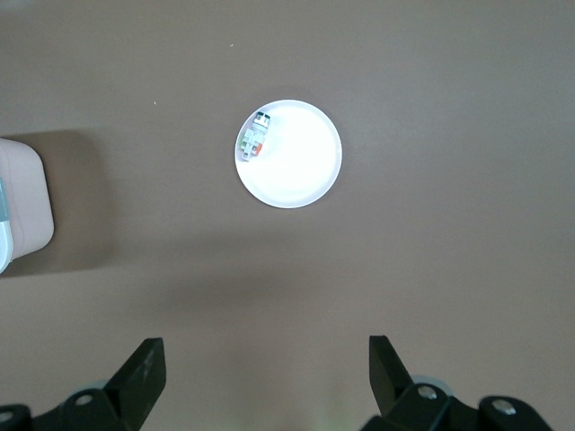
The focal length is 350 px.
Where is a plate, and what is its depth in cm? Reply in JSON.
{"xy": [296, 166], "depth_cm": 61.3}
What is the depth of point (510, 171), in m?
0.606
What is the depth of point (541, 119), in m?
0.594
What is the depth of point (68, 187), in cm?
63.1
